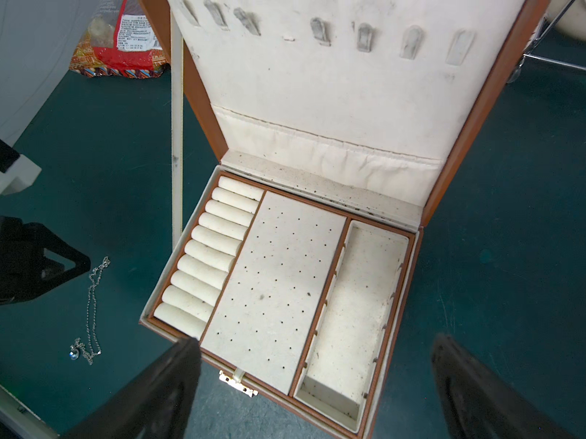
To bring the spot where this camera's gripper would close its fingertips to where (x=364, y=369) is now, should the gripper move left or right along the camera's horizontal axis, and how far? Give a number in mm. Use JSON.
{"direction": "right", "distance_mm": 54}

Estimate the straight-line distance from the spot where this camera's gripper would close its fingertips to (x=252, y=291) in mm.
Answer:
149

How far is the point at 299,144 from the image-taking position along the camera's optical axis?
242mm

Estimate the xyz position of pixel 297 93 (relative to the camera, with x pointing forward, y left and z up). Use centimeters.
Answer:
(20.3, -0.5, 9.8)

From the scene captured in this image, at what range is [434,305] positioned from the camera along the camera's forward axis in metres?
0.25

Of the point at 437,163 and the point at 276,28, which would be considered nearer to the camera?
the point at 276,28

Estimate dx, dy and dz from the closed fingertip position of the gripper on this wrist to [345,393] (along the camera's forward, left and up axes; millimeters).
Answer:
(113, -36, -89)

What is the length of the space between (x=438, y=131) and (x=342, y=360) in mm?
194

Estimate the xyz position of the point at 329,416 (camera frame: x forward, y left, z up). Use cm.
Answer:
(19.7, -3.0, -14.5)

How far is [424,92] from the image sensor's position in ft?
0.52

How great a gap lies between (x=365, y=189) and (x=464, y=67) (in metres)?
0.12

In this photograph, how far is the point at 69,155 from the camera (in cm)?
44.1

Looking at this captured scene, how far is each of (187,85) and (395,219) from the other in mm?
224

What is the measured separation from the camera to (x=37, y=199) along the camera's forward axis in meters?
0.42

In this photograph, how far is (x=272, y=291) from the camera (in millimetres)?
233

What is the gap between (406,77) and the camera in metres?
0.15

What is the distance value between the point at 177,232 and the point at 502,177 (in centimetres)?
37.4

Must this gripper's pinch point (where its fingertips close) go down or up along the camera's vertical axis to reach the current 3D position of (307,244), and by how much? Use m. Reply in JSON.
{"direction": "up", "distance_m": 0.026}

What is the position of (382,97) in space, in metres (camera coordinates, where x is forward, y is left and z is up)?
(0.174, -0.066, 0.083)

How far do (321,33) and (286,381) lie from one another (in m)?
0.24

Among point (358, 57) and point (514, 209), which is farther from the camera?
point (514, 209)

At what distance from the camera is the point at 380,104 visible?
0.18 m

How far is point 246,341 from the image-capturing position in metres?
0.22

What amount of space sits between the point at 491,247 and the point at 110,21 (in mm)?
656

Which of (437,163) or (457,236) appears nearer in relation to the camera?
(437,163)

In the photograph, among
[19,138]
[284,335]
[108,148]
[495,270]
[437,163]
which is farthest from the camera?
[19,138]

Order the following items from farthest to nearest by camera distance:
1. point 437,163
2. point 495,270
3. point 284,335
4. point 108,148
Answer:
1. point 108,148
2. point 495,270
3. point 284,335
4. point 437,163
